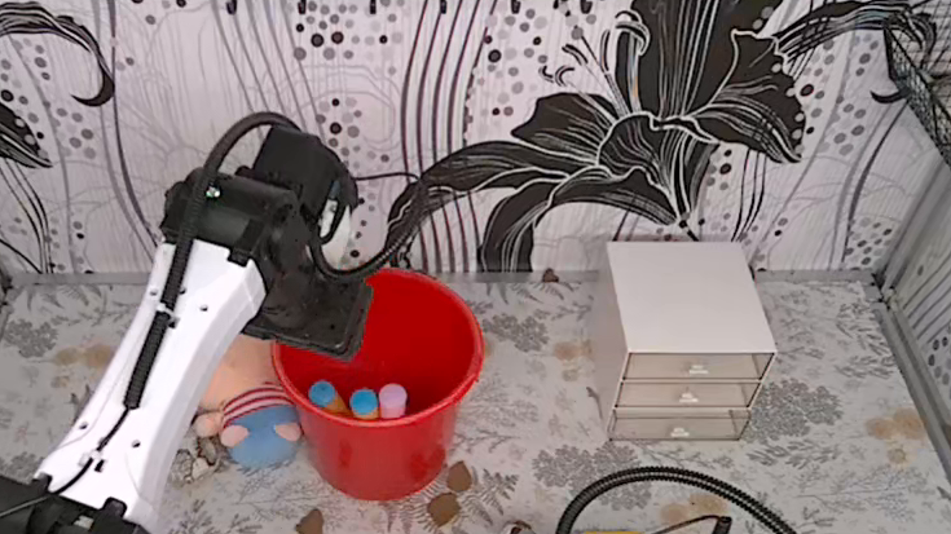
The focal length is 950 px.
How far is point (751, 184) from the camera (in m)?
1.171
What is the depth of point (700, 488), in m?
0.614
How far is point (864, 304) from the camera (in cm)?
121.5
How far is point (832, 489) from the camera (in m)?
1.032
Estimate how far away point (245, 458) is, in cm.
101.0
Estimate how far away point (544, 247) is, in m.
1.243
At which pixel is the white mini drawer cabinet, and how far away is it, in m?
(685, 344), 0.972 m
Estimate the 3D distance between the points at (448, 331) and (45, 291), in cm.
58.5
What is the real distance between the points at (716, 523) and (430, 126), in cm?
63.2
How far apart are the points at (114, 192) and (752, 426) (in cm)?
81.1
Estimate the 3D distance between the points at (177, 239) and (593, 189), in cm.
71.5
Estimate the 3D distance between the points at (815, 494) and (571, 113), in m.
0.505
